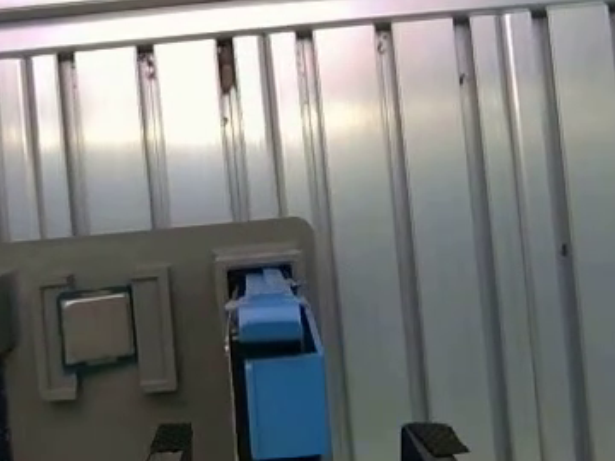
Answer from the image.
the disk near 281,395 z-depth ... 0.180 meters
distance from the spot at 257,345 to the disk near 281,395 ... 0.014 meters
shallower of the spot at 600,238 and the spot at 257,345 ... the spot at 257,345
